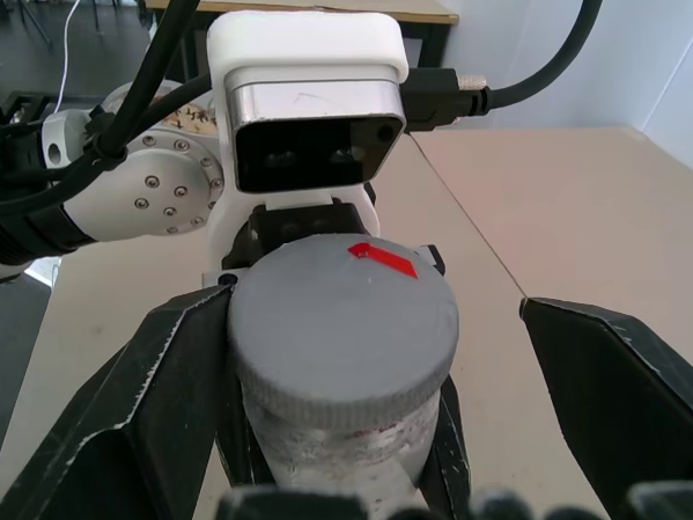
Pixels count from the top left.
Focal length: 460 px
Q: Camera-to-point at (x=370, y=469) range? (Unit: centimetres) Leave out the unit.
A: 9.1
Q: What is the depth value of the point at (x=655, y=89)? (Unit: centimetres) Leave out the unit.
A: 72.4
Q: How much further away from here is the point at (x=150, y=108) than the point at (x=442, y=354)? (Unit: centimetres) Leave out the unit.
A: 4.7
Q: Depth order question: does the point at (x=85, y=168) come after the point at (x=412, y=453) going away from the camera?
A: yes
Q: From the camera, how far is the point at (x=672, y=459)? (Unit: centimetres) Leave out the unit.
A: 6.1
